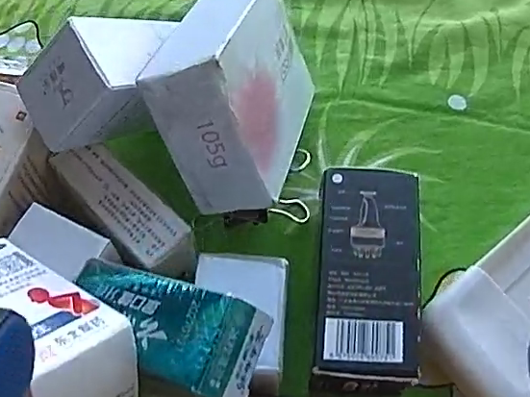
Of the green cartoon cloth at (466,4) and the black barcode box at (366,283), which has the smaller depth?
The black barcode box.

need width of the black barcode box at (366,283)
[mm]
Around 38 mm.

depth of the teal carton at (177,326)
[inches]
Around 6.5 in.

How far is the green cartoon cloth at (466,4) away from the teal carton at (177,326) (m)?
Around 0.265 m.

